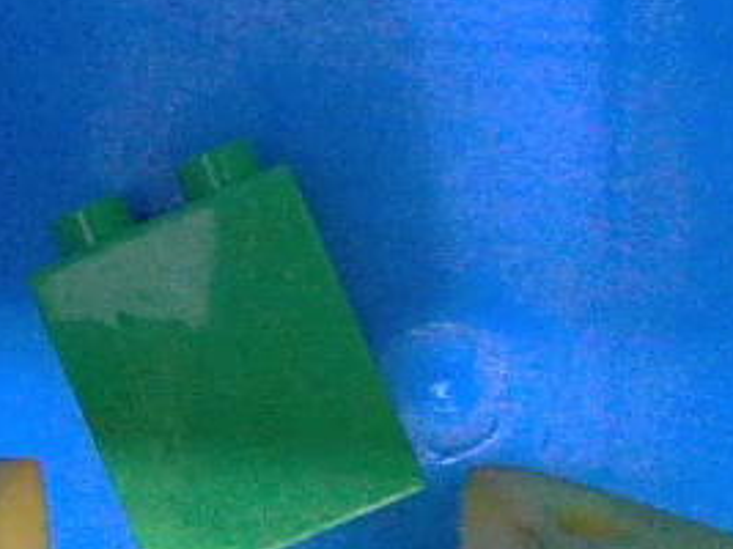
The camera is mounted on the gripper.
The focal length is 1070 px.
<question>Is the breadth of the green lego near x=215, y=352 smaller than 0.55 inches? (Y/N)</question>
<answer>N</answer>
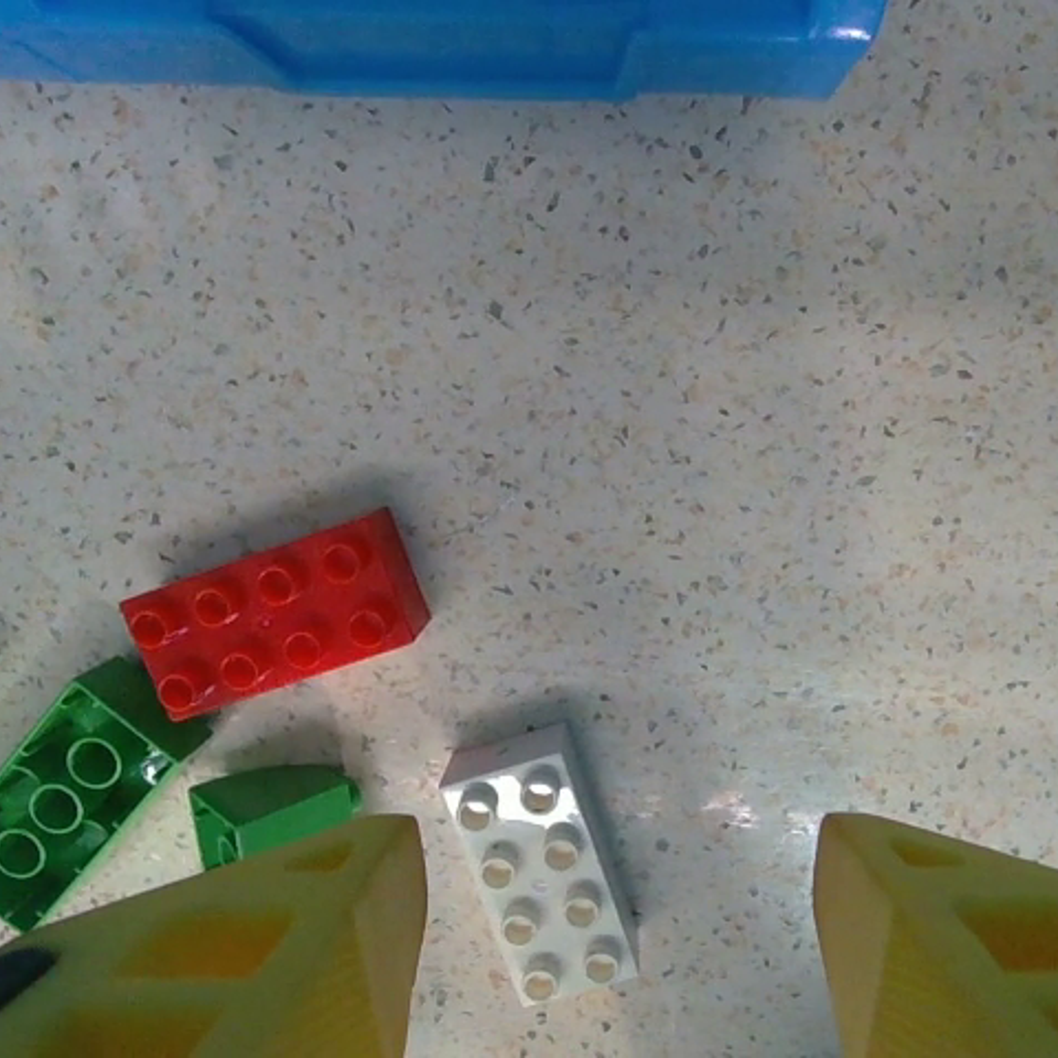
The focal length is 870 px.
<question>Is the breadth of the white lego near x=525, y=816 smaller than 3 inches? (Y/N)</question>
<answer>Y</answer>
